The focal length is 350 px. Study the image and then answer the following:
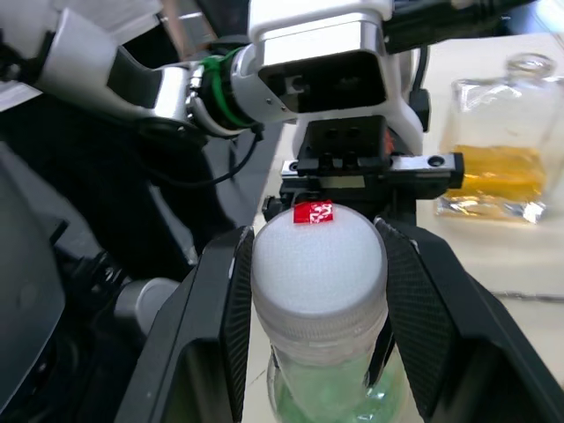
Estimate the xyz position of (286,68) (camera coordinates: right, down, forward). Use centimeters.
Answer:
(0.1, -4.5, 11.1)

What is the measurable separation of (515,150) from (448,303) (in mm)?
262

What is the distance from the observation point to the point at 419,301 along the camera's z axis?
0.070 m

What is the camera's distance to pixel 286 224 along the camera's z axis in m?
0.102

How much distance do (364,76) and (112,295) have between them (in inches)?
15.67

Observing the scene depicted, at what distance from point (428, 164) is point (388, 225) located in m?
0.056

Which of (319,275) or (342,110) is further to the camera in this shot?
(342,110)

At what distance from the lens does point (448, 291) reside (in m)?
0.063

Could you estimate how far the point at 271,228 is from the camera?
102 mm

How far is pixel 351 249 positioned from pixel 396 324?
0.022 metres

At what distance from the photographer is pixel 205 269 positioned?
7.3 cm

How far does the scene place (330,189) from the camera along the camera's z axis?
0.151 metres

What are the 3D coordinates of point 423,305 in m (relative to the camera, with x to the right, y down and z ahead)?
(0.028, 0.019, 0.069)

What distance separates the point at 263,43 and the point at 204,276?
0.080 meters

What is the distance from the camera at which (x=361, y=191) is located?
5.80 inches

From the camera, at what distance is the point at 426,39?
0.394 ft

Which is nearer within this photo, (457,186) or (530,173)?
(457,186)

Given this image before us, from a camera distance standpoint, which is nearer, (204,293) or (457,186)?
(204,293)

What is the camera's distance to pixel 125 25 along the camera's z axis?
644 mm

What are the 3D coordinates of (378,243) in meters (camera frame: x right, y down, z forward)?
(0.026, 0.009, 0.093)

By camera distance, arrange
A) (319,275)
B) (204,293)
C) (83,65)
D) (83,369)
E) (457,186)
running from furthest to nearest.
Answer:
(83,369)
(83,65)
(457,186)
(319,275)
(204,293)

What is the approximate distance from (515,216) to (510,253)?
0.037m

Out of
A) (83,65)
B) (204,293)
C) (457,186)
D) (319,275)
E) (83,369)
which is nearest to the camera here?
(204,293)
